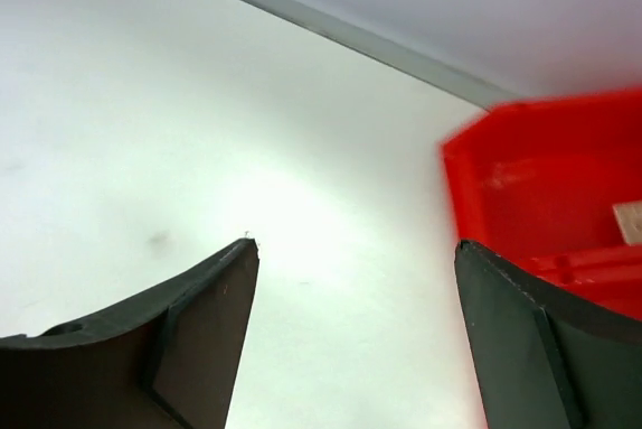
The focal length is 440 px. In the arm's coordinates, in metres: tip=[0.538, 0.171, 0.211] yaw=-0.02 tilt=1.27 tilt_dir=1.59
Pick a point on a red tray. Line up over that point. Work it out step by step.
Red tray: pixel (540, 170)
Spot straight below the gripper: (387, 320)
Error right in the picture ≈ 0.131 m
Error up in the picture ≈ 0.118 m
Picture right, in the arm's axes = (cos(yaw), sin(yaw)) = (cos(-0.02), sin(-0.02)) = (1.000, -0.020)
Picture up, in the arm's axes = (-sin(yaw), cos(yaw)) = (0.020, 1.000)
Move = error right · picture right + error up · picture up = 0.131 · (1.000, -0.020) + 0.118 · (0.020, 1.000) = (0.133, 0.115) m
Goal = tip + move = (0.538, 0.171) + (0.133, 0.115) = (0.671, 0.286) m
Distance to move = √(0.133² + 0.115²) = 0.176 m
Lined up to begin with (within 0.02 m)? 0.176 ≥ 0.02, so no
